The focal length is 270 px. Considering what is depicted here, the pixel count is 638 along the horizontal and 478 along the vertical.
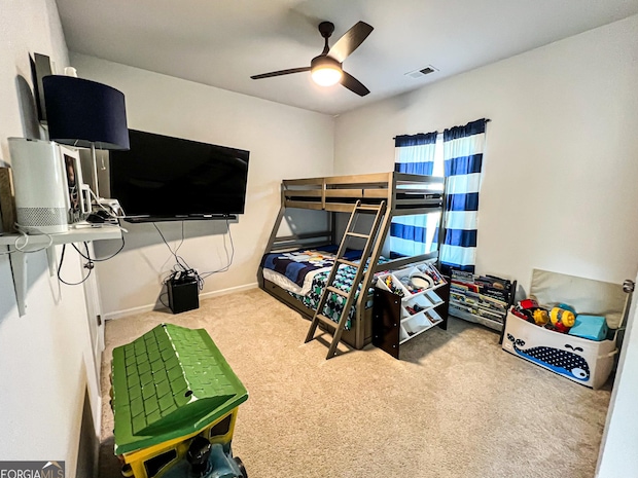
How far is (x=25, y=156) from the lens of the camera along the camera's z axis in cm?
66

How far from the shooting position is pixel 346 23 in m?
2.07

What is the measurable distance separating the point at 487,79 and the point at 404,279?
212cm

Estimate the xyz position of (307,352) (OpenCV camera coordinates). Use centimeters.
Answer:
(-10, 100, 242)

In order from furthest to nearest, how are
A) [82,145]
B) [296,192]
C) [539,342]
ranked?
[296,192] → [539,342] → [82,145]

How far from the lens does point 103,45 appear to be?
2.43 meters

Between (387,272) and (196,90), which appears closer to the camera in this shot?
(387,272)

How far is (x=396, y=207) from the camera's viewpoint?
253cm

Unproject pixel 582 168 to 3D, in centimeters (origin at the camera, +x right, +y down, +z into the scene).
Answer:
(214, -58, 221)

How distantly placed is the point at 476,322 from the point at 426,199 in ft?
4.64

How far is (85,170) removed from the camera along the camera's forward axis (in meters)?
2.61

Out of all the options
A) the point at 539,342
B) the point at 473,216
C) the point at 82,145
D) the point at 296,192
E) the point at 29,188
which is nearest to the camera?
the point at 29,188

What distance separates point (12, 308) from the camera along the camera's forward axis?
25.6 inches

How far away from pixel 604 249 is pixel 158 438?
311cm

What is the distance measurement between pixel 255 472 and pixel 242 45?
10.0 feet

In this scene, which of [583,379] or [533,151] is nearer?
[583,379]

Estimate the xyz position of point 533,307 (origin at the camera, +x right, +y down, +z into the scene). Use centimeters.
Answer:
(191, 61, 243)

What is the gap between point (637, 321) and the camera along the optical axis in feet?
3.45

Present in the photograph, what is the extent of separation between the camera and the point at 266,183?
12.7 feet

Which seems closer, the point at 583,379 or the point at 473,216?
the point at 583,379

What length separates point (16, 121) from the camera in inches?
33.9

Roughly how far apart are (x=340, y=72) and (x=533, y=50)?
1.78 meters

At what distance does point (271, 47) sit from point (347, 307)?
2.37 metres
